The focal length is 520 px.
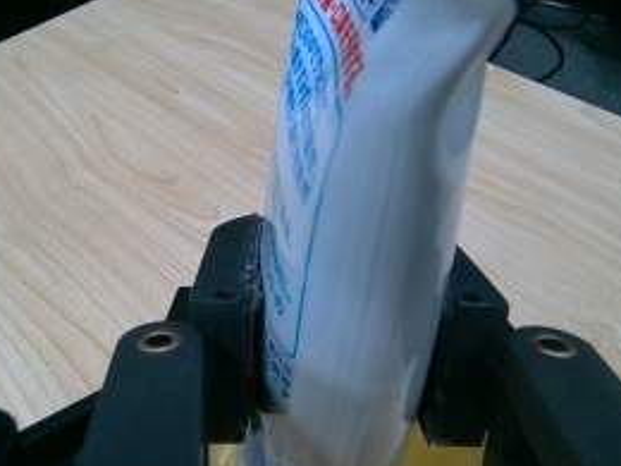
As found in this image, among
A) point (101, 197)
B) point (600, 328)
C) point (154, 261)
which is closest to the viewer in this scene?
point (600, 328)

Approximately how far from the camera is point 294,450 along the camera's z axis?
7.8 centimetres

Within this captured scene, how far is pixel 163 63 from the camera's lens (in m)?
0.403

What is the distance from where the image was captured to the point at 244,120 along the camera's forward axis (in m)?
0.355

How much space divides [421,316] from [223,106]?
1.064 ft

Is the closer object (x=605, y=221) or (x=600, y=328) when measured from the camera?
(x=600, y=328)

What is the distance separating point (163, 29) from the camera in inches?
17.14

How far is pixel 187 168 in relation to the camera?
0.326 m

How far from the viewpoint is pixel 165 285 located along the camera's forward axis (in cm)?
26.8

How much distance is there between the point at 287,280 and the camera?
6.9 centimetres

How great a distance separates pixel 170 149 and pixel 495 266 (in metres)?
0.211

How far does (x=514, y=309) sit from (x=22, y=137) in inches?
12.92

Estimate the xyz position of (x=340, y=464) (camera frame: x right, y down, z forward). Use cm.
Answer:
(0.4, 3.4, 7.7)

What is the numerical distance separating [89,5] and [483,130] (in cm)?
36.7

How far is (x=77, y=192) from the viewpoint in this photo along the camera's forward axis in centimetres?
31.4

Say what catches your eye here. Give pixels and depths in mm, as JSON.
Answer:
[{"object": "tube", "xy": [376, 197], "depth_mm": 58}]

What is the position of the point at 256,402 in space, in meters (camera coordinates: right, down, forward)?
(-0.009, 0.027, 0.082)

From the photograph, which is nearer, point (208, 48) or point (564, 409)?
point (564, 409)
